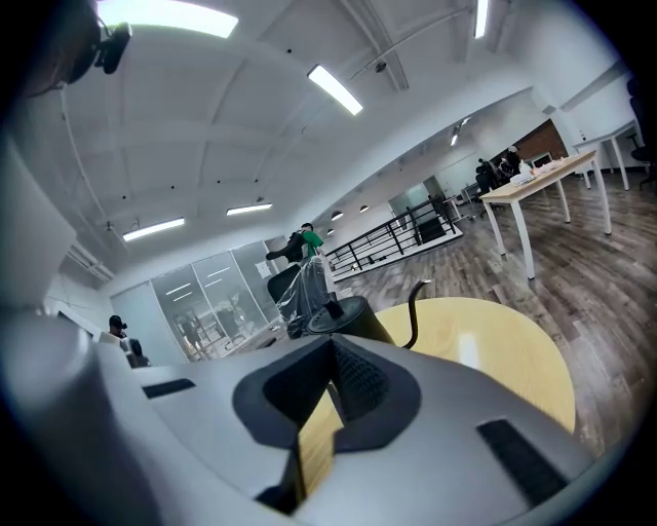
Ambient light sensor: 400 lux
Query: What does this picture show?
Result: It is a tilted fisheye view from a gripper over a round table with a dark kettle on it, in a large white-walled room with a wood-look floor, other tables and a few people.
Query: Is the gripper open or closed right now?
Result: The gripper looks open, with a gap between its jaws.
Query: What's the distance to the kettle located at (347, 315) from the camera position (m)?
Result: 0.21
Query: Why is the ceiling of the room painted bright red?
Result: The ceiling isn't red; it is white.
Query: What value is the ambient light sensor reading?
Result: The ambient light sensor reads 400 lux.
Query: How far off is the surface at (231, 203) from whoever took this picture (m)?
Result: 3.99
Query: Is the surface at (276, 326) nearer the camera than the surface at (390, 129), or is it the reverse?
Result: surface at (390, 129)
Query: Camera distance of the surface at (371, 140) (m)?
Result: 2.93
